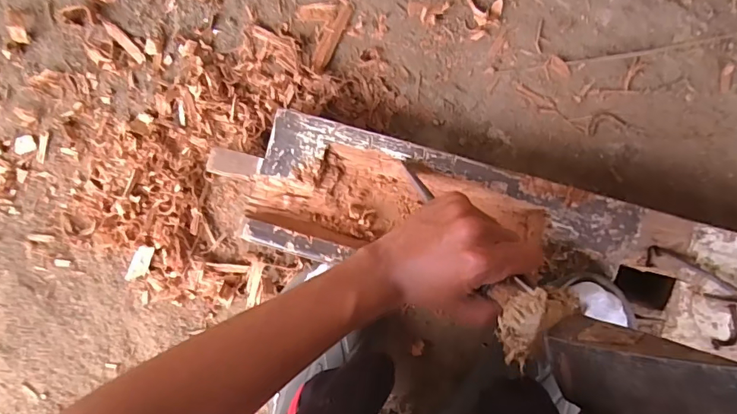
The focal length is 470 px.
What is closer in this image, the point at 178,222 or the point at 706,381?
the point at 706,381

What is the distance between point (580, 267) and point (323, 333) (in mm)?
256

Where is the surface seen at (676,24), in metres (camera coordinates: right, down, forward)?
(0.305, -0.181, 0.482)

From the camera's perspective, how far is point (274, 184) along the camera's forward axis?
46.1 centimetres

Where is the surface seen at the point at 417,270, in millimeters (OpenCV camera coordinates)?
(36, 47, 355)

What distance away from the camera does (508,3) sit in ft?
1.588

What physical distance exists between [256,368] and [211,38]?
1.155ft

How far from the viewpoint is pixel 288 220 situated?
1.553 ft

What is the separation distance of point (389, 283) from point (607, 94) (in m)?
0.306

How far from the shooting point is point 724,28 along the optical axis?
1.591 ft

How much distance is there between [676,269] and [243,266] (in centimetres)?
42.8

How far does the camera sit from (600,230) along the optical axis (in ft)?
1.460

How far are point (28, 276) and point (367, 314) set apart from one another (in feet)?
1.381

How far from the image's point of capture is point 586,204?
17.50 inches

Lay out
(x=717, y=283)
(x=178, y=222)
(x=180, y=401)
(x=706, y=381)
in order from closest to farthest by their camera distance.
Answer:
(x=706, y=381) < (x=180, y=401) < (x=717, y=283) < (x=178, y=222)

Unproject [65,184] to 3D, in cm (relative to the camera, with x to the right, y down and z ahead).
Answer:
(-34.3, -2.6, 52.7)

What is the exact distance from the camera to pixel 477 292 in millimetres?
350

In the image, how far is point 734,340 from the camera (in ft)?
1.458

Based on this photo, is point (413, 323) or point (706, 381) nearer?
point (706, 381)

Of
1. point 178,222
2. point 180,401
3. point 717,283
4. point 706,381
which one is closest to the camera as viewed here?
point 706,381

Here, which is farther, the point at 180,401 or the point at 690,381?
the point at 180,401

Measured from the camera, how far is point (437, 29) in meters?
0.488

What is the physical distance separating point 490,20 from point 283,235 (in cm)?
29.8
